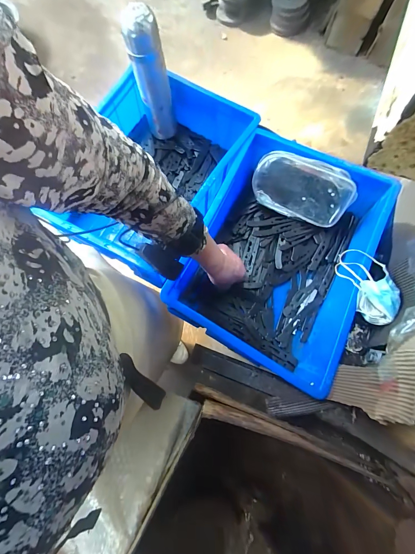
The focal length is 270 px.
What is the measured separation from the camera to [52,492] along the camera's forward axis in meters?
0.13

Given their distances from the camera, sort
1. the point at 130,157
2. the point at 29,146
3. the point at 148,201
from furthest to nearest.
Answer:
1. the point at 148,201
2. the point at 130,157
3. the point at 29,146

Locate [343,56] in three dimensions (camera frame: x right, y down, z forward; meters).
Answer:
(0.821, -1.330, 1.600)

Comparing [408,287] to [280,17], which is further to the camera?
[280,17]

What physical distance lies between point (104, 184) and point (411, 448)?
0.45 metres

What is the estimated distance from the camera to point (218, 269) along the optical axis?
435 mm

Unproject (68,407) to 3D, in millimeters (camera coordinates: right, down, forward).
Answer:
(-72, 67, 138)

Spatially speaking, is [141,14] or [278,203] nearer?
[141,14]

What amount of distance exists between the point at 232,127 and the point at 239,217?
20.9 centimetres

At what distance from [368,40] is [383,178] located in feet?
5.55

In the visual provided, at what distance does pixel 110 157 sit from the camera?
21.7cm

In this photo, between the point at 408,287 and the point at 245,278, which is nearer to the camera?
the point at 408,287

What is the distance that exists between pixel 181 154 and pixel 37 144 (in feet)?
1.82

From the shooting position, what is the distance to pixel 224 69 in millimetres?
1498

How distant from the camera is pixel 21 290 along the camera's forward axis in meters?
0.13

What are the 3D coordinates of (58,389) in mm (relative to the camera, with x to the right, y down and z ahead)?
(-75, 57, 135)

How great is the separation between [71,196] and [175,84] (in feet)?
1.72

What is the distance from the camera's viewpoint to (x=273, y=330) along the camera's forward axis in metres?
0.56

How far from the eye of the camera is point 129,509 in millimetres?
425

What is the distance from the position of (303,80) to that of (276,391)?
1.77 m

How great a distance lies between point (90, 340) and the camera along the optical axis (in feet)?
0.53

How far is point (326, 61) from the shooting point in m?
1.62

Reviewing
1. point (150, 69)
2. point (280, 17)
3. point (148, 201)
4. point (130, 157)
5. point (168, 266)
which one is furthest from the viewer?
point (280, 17)
